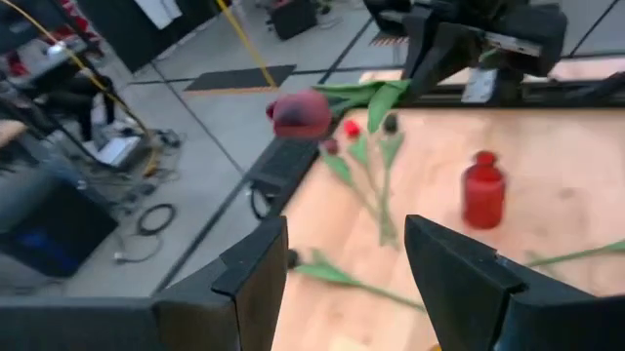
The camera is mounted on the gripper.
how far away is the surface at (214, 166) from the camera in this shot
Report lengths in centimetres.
Around 249 centimetres.
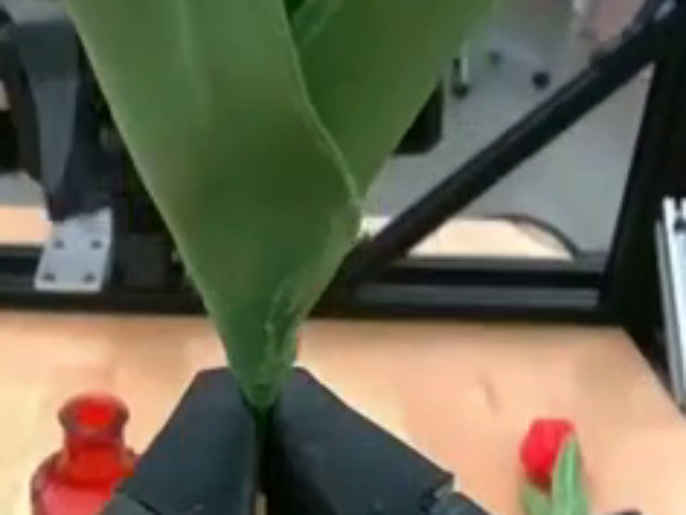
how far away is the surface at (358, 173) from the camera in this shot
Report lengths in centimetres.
Around 10 centimetres.
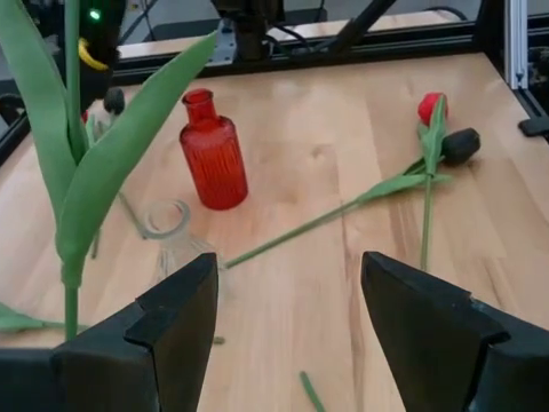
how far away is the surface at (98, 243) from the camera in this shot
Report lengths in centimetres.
Around 40 centimetres.
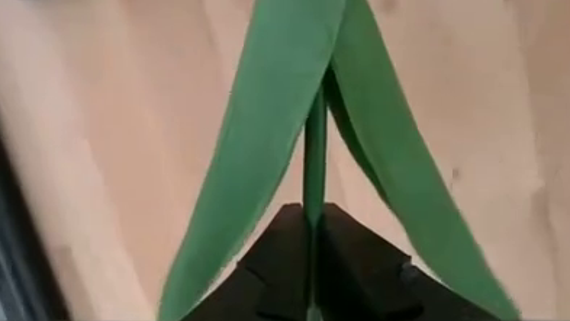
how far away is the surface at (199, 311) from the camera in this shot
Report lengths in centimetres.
Around 6 centimetres.
